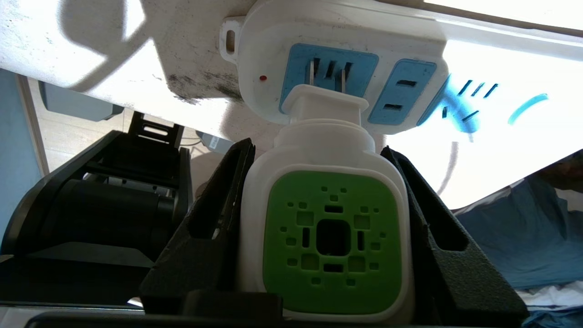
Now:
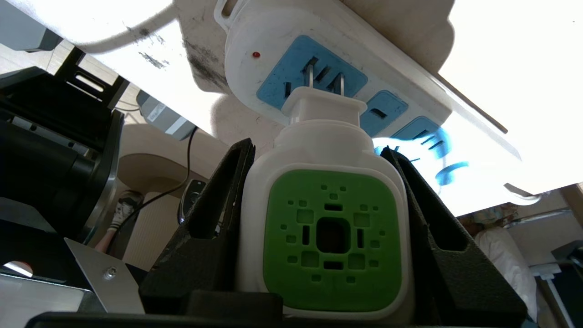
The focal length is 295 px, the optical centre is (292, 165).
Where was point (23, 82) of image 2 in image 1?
[107, 146]
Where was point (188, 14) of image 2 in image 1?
[203, 48]
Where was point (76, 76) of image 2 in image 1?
[144, 128]
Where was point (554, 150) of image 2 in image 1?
out of view
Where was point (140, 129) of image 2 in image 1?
[207, 158]
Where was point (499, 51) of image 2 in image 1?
out of view
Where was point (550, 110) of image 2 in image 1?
out of view
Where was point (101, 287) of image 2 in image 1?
hidden
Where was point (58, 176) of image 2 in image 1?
[149, 218]
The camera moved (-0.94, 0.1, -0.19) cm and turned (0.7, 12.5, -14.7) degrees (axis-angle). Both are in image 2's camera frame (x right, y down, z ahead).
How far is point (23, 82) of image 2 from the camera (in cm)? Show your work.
Same point in image 1: (107, 146)
Lens distortion: small
Without the rotation = (107, 146) rotated by (-0.7, -12.5, 14.7) degrees = (16, 82)
Parallax in x = 16 - 23 = -7 px, too small to triangulate
Estimated depth ≈ 45.1 cm
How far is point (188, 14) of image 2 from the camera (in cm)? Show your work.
Same point in image 1: (203, 48)
Lens distortion: small
Without the rotation = (203, 48) rotated by (-0.7, -12.5, 14.7) degrees = (165, 14)
Parallax in x = 165 - 188 = -23 px
Pixels from centre = 165 - 292 = -127 px
Depth = (focal length · move right - pixels from centre · move ahead) / parallax = (295 · (-0.94) - (-127) · (-0.19)) / (-23) = (-277.3 - 24.13) / (-23) = -301.43 / (-23) = 13.1 cm
